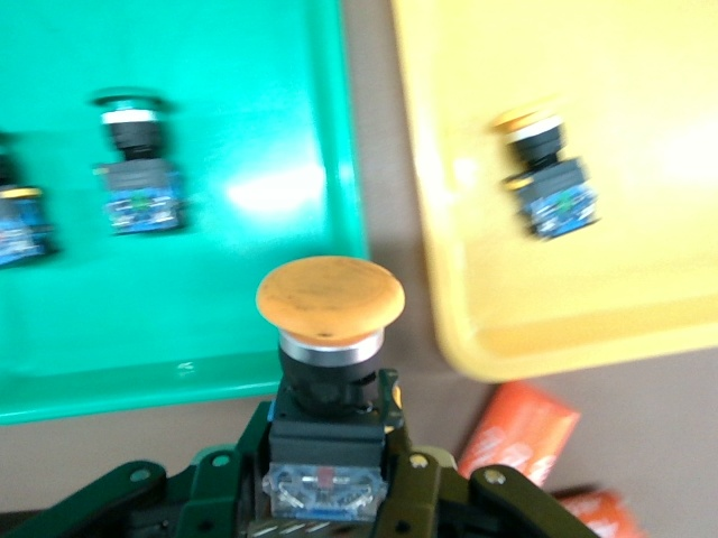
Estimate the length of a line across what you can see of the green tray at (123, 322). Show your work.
True size ~ 19.4 cm
Edge pixels: (47, 212), (360, 212)
Size in the image = 360 - 47 = 313 px
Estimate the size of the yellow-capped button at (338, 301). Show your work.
True size ~ 4.4 cm
Edge pixels: (257, 301), (404, 301)
Size in the image = 404 - 257 = 147 px
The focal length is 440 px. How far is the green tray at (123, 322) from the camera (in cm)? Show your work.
Depth = focal length * true size / size in the image = 440 * 19.4 / 313 = 27.3 cm
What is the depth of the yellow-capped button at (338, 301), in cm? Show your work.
Depth = focal length * true size / size in the image = 440 * 4.4 / 147 = 13.2 cm
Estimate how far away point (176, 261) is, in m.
0.271
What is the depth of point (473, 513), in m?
0.104
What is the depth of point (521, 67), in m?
0.265
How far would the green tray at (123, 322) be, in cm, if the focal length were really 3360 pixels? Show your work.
Depth = focal length * true size / size in the image = 3360 * 19.4 / 313 = 208.3 cm
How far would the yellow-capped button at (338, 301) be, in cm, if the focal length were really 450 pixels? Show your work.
Depth = focal length * true size / size in the image = 450 * 4.4 / 147 = 13.5 cm
